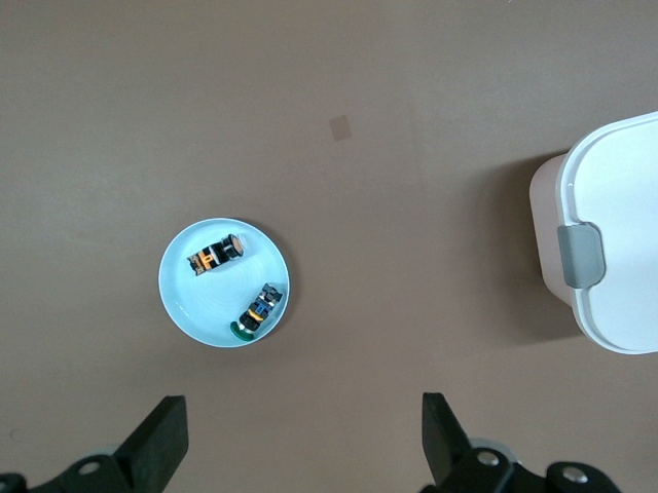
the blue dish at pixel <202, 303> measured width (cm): 18.6
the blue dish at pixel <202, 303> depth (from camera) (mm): 579
